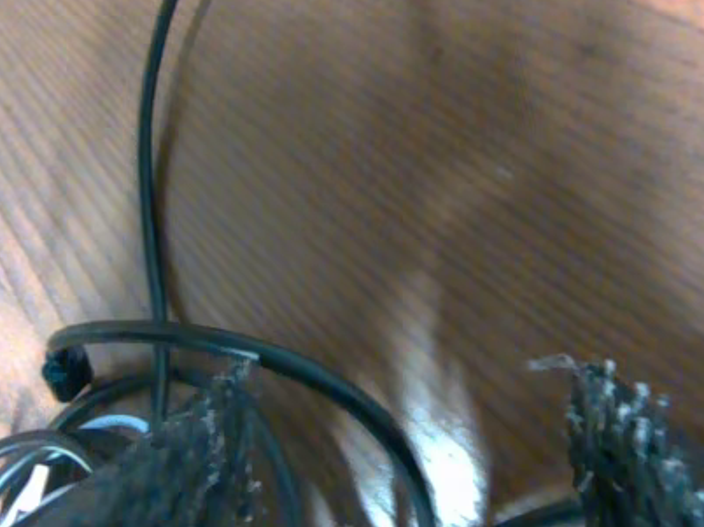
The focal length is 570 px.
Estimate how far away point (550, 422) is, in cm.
12.0
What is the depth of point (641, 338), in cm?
11.7
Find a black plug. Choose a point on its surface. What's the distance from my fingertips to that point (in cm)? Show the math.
Where the fingertips would meet: at (396, 425), depth ~ 9.5 cm
Black plug: at (65, 370), depth ~ 16.9 cm
Forward = object depth - fingertip depth = 16.9 - 9.5 = 7.4 cm
Right of the fingertips ~ -9.9 cm
Down from the fingertips ~ 1.1 cm
Distance = sqrt(forward**2 + right**2 + down**2) = sqrt(7.4**2 + (-9.9)**2 + 1.1**2) = 12.4 cm
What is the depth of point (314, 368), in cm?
14.3
